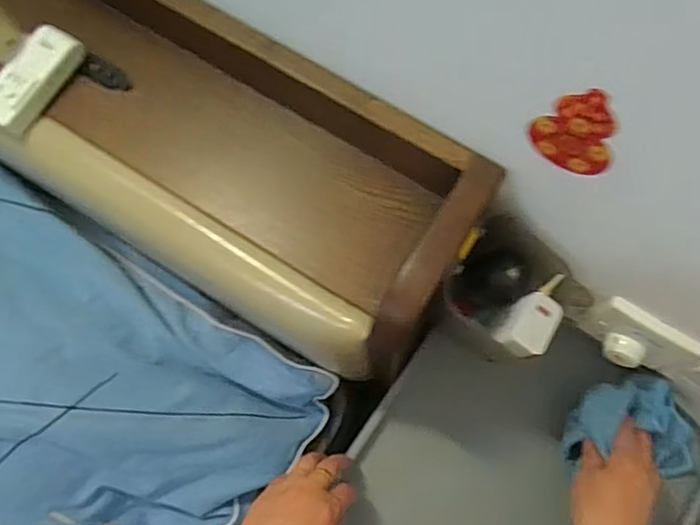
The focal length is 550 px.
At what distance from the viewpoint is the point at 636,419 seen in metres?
0.496

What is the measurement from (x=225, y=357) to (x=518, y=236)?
14.49 inches

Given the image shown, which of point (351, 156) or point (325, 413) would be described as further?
point (325, 413)

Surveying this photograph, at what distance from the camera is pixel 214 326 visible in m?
0.635

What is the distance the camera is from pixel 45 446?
58.5 cm

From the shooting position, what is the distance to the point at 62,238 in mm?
643

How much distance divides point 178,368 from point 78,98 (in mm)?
301

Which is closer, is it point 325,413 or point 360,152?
point 360,152

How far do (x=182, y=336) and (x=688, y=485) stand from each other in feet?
1.791

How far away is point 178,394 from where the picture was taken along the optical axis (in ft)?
2.079

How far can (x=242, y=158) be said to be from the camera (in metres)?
0.480

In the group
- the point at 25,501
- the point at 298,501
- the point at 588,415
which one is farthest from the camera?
the point at 25,501

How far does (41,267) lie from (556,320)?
540mm

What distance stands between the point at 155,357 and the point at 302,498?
267 millimetres

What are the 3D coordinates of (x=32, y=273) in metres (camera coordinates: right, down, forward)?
(-0.343, 0.012, 0.625)

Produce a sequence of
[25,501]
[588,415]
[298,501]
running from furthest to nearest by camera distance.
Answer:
[25,501]
[588,415]
[298,501]

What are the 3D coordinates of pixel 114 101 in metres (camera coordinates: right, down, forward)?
(-0.201, -0.139, 0.489)

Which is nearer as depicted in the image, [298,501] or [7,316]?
[298,501]

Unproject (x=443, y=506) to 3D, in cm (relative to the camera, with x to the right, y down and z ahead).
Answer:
(10.3, 26.6, 59.2)

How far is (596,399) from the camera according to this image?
497mm

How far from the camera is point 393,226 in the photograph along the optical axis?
1.465 feet

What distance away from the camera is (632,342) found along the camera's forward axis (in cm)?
47.4

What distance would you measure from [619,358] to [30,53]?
1.868ft
